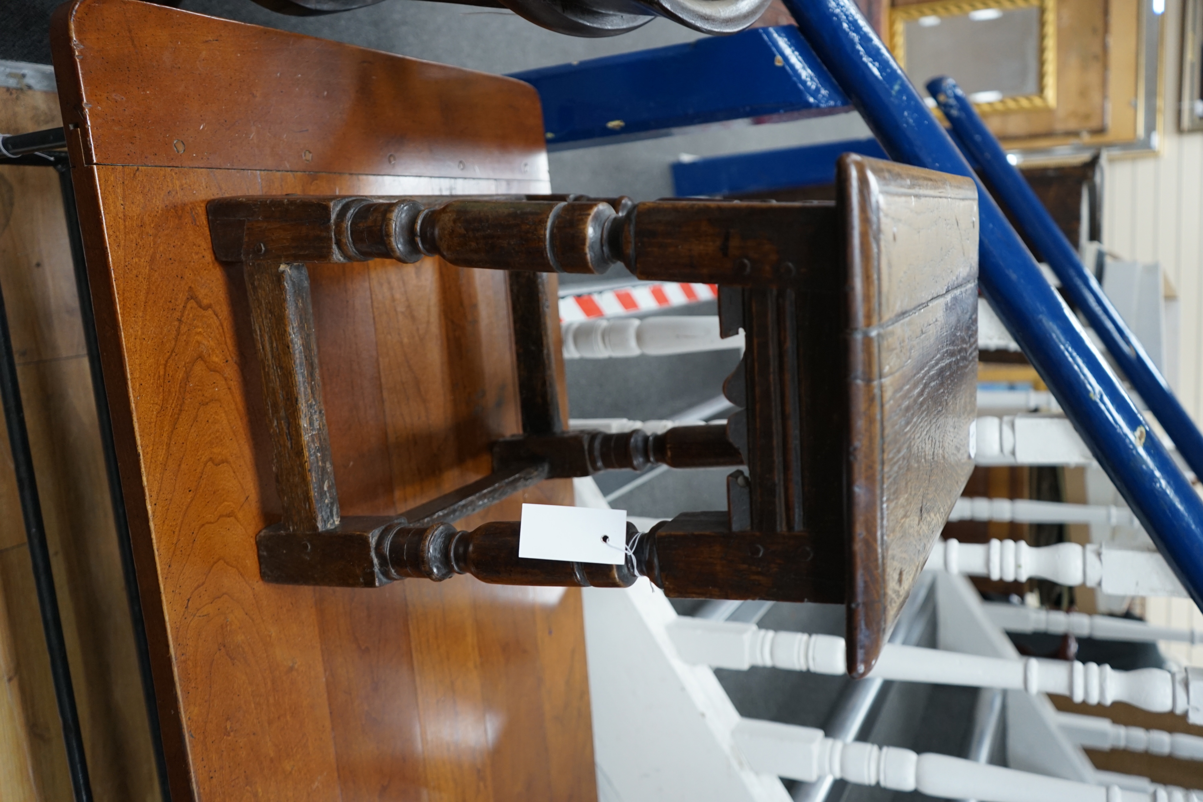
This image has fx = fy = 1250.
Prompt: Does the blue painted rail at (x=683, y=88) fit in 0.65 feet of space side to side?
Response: yes

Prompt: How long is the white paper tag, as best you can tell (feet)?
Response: 0.3

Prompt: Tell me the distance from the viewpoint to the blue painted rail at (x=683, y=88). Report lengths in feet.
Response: 5.2

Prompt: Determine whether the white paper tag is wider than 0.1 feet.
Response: yes

